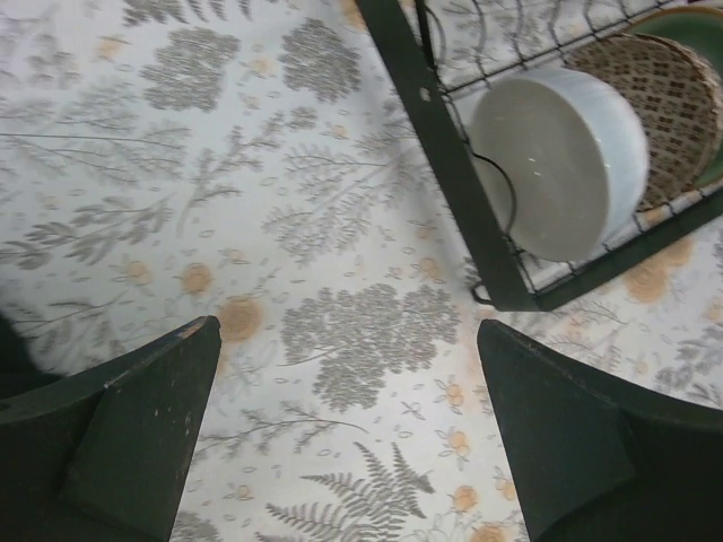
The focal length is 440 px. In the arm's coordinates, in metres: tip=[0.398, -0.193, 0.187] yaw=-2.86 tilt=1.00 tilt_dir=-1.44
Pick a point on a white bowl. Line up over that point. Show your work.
White bowl: at (559, 158)
Spot straight below the gripper: (297, 325)
Offset right in the image ≈ 0.135 m
Offset up in the image ≈ 0.094 m
Image right, in the arm's axes = (cos(yaw), sin(yaw)) = (cos(-2.86), sin(-2.86)) = (-0.961, -0.278)
Image up, in the arm's axes = (-sin(yaw), cos(yaw)) = (0.278, -0.961)
Move = offset right × image right + offset up × image up = 0.135 × (-0.961, -0.278) + 0.094 × (0.278, -0.961) = (-0.104, -0.128) m
Target = tip + move = (0.398, -0.193) + (-0.104, -0.128) = (0.294, -0.321) m
Distance to move = √((-0.104)² + (-0.128)²) = 0.165 m
Lined up before moving (within 0.02 m)? 0.165 ≥ 0.02, so no
